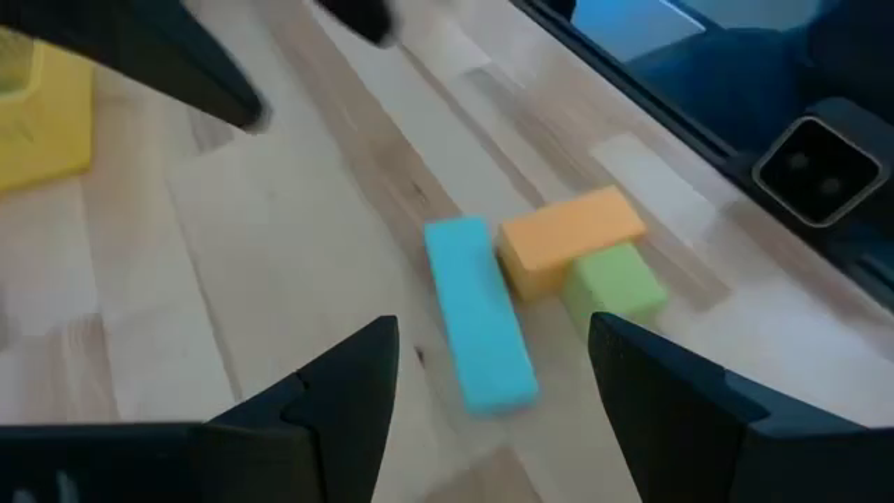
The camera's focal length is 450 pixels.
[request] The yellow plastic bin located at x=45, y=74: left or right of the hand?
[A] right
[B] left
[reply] B
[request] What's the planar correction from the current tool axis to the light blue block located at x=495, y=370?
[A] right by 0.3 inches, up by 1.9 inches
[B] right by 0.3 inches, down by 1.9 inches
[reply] B
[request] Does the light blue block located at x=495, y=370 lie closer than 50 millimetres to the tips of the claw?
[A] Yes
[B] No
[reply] B
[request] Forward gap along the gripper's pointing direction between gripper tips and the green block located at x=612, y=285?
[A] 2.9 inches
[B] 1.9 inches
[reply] A
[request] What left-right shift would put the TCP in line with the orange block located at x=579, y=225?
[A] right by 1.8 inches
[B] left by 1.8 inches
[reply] A
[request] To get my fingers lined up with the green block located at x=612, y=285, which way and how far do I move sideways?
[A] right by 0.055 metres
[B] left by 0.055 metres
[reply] A
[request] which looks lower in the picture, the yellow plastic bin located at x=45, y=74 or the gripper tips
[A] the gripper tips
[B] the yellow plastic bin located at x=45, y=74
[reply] A
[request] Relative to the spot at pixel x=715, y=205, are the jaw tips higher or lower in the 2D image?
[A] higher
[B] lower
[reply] B
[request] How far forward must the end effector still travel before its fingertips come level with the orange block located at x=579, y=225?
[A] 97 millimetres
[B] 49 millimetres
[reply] A
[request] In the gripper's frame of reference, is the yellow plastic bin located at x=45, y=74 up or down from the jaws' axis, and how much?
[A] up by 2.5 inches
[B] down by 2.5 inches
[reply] A
